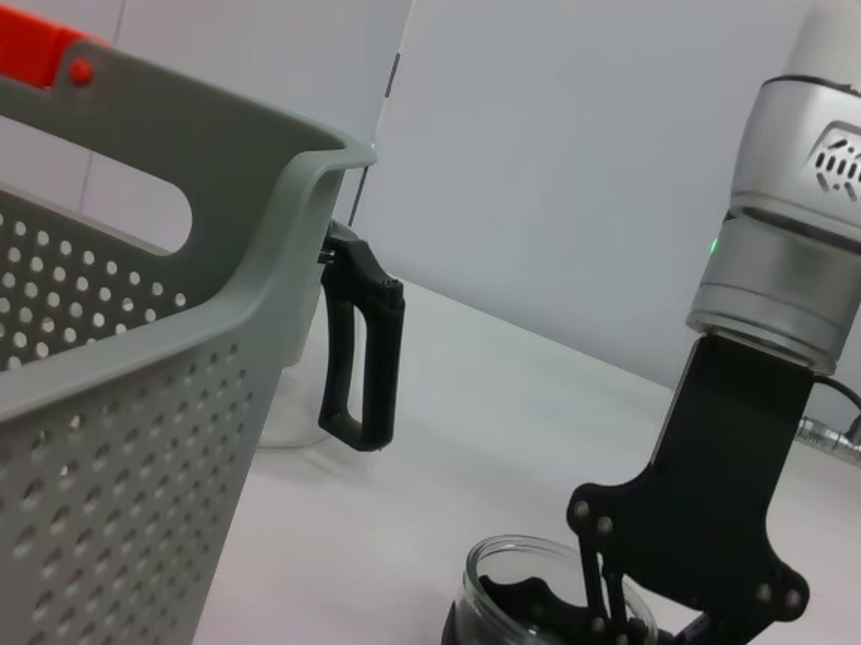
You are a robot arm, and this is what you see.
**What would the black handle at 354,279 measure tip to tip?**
I'd say 4.4 inches.

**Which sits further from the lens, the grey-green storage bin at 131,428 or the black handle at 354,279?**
My answer is the black handle.

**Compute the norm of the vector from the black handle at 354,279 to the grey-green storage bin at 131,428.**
~10.6 inches

